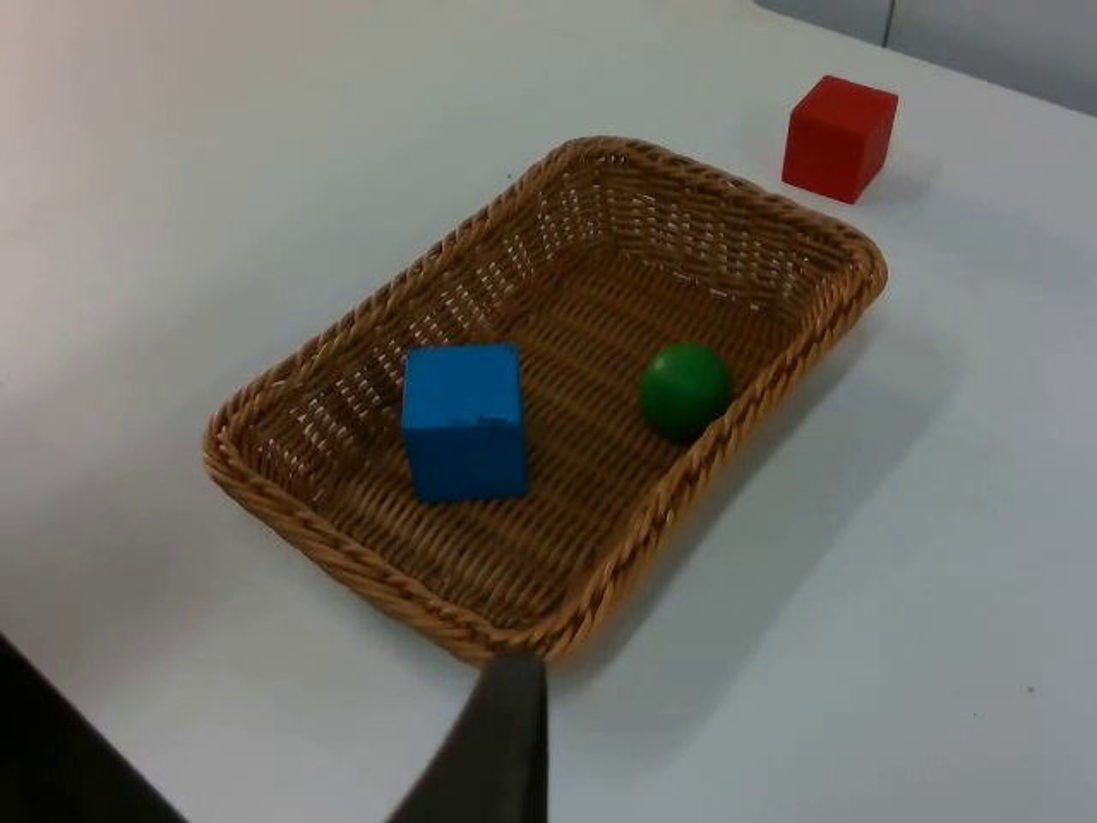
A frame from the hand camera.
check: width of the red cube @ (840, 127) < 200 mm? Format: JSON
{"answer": true}

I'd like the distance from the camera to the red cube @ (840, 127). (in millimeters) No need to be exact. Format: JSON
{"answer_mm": 606}

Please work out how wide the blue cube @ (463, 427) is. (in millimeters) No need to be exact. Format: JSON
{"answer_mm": 50}

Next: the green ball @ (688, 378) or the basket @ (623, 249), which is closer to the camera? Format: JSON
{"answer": "green ball"}

